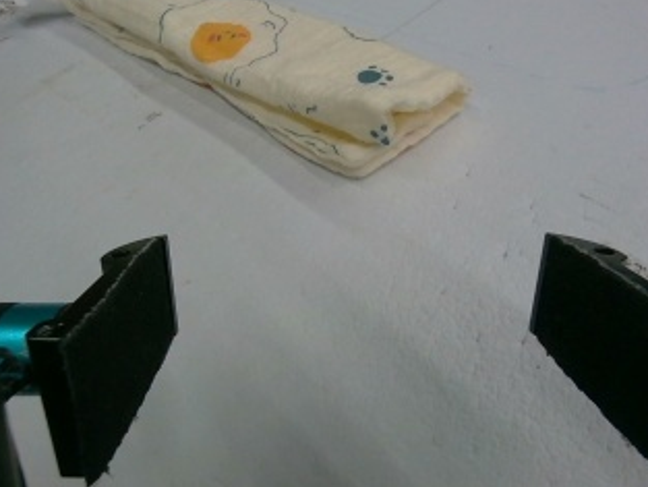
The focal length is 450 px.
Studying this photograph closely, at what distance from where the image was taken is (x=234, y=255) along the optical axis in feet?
0.57

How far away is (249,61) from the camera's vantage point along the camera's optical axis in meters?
0.21

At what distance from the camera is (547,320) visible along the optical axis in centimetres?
9.6

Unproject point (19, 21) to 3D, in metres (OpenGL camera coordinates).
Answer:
(-0.238, 0.173, -0.338)

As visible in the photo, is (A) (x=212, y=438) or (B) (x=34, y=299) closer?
(A) (x=212, y=438)

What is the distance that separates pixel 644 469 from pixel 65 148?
0.26 m

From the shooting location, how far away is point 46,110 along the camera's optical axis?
251mm

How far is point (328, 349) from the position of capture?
14.5cm

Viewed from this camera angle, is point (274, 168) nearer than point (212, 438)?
No

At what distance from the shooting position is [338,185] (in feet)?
0.63

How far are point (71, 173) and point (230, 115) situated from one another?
0.272 ft

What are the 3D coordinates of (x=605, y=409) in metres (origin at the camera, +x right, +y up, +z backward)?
(0.050, -0.029, -0.081)

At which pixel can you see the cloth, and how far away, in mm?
[282, 73], 196 mm

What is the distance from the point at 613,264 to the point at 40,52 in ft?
1.17

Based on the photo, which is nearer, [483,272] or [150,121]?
[483,272]

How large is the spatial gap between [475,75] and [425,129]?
0.06 meters

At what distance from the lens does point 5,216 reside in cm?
19.9

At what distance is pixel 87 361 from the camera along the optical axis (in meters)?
0.07
